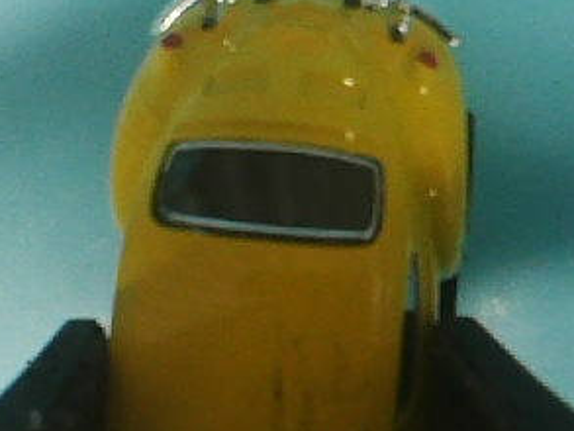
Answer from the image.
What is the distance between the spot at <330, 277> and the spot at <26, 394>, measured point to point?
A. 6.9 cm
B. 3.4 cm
B
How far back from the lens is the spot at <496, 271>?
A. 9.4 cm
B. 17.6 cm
B
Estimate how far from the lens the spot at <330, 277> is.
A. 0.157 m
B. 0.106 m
B
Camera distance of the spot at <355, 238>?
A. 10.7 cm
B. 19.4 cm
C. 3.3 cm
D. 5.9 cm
A
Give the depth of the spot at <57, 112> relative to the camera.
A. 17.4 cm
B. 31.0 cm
A
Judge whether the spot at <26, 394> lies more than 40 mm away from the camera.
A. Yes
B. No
A
